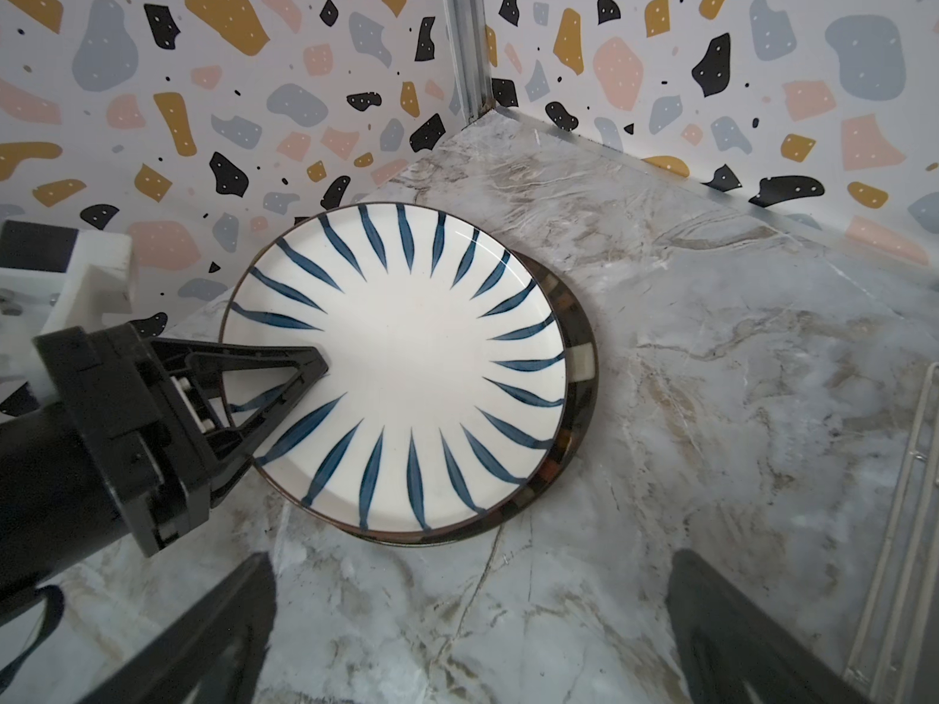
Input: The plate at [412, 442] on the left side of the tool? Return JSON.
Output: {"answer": true}
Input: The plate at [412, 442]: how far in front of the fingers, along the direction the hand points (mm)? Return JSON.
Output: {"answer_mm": 125}
